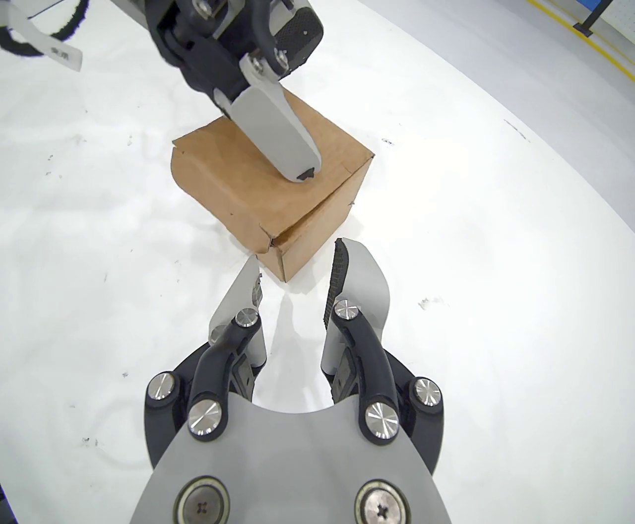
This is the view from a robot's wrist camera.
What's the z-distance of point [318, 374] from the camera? 17.6 cm
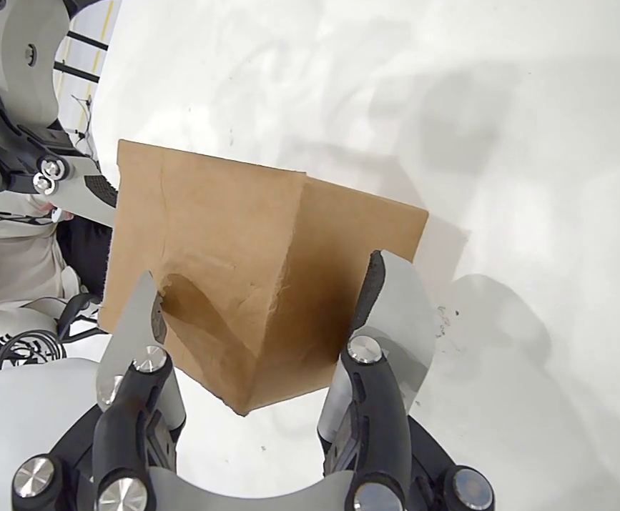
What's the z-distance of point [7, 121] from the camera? 11.3 cm
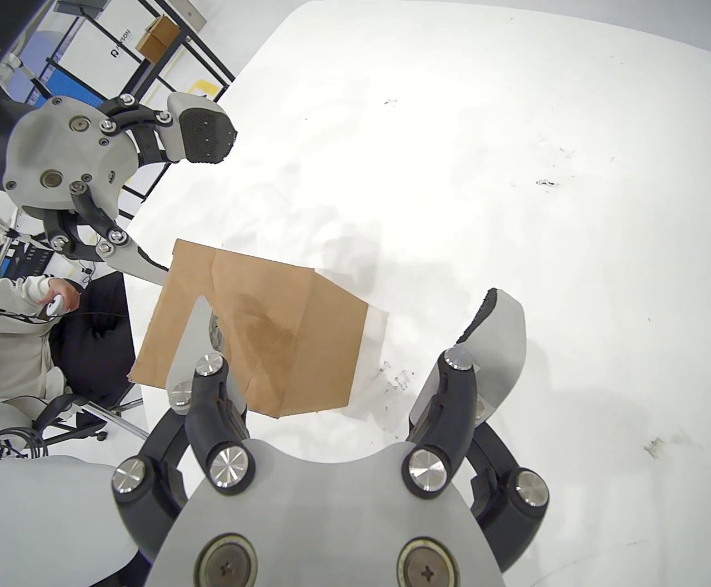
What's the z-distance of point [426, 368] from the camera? 17.7 cm
